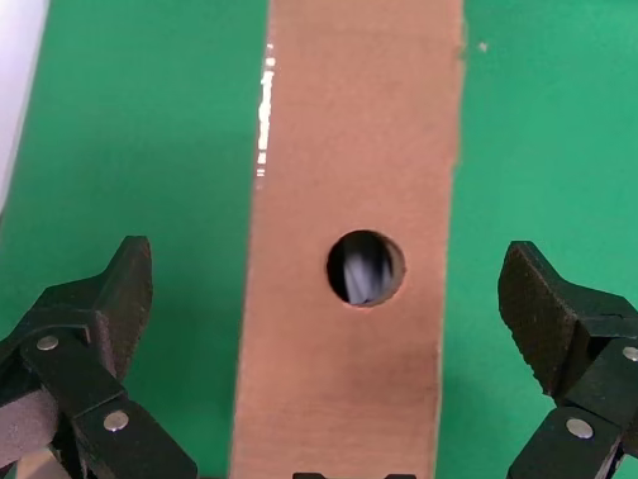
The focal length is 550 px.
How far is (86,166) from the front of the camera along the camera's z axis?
1.177 feet

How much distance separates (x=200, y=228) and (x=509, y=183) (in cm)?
19.7

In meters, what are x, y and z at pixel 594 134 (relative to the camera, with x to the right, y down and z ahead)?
(0.171, -0.065, 0.348)

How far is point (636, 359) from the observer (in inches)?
4.03

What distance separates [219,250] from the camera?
349 millimetres

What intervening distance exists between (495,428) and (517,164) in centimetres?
16.4

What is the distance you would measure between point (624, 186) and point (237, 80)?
0.252m

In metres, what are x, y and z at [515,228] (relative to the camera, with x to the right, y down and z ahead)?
(0.122, -0.007, 0.349)

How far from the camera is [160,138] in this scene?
356 mm

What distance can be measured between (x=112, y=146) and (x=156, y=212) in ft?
0.177

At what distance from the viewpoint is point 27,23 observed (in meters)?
0.805

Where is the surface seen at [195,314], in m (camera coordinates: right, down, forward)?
(-0.079, 0.048, 0.350)

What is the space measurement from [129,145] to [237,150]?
2.86 inches

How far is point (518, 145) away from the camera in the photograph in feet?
1.146

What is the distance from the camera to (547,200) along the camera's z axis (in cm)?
34.9

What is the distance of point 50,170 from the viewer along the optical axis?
0.359 m

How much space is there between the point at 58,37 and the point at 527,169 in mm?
319

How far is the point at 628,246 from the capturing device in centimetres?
34.7
